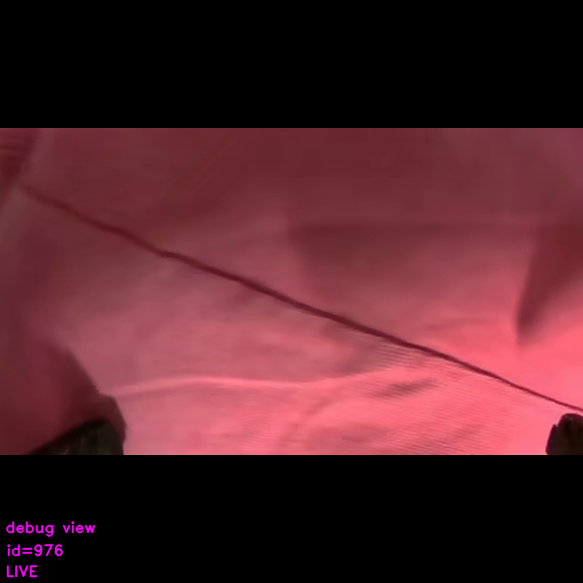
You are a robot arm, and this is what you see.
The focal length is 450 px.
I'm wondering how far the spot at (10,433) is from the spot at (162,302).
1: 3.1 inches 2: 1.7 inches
2

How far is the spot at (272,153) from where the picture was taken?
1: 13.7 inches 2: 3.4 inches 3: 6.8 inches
2

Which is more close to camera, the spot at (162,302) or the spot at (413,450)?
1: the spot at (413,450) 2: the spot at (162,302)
2

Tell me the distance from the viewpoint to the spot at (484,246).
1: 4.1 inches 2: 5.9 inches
1

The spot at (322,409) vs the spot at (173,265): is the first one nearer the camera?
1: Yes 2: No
2

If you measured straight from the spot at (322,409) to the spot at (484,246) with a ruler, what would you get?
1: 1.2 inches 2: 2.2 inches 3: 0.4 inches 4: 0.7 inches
2

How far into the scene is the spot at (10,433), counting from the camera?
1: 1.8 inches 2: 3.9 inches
2

